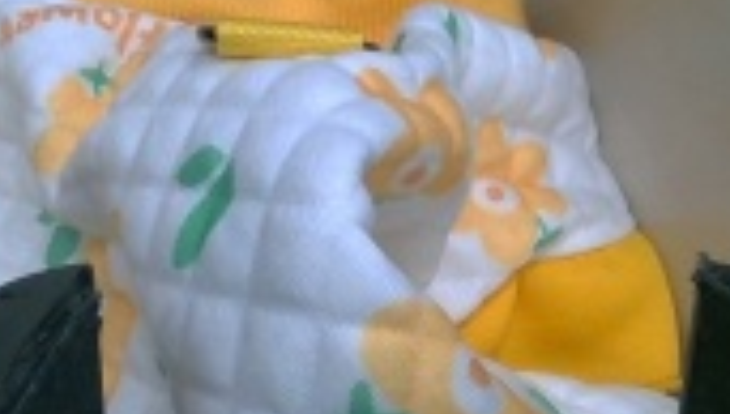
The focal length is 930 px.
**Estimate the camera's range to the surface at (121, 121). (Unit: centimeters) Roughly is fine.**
13cm

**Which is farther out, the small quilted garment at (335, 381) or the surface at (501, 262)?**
the surface at (501, 262)

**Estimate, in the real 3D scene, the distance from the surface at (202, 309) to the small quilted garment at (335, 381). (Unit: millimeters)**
21mm

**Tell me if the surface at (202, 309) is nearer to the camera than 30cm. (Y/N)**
Y

